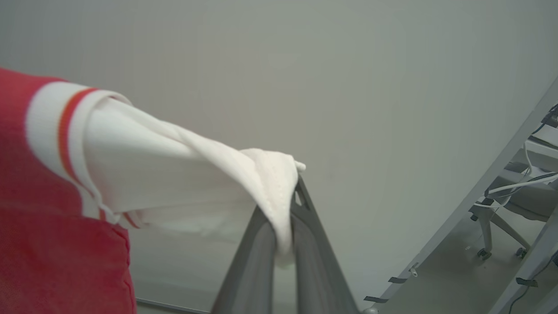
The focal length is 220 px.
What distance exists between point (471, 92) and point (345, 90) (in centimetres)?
18.2

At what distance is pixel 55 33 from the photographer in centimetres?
28.5

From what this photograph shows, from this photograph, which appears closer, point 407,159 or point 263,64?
point 263,64

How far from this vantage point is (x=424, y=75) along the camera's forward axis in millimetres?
307

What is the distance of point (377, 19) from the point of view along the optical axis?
284mm

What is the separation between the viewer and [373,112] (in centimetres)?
33.0

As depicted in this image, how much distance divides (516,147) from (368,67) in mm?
222

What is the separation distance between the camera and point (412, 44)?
29.3 cm

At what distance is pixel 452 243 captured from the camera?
1.360 m

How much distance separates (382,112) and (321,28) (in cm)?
15.0

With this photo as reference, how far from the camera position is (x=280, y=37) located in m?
0.291

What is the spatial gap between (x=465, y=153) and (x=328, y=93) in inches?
9.25

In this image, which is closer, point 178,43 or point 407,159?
point 178,43

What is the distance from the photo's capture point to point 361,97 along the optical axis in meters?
0.322

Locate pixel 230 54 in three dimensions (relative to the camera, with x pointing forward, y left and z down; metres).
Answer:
(0.299, 0.066, -0.142)

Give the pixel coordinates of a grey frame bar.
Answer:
(482,188)

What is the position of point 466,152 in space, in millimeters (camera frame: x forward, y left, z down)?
(335, -292, -7)

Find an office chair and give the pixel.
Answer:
[501, 220]
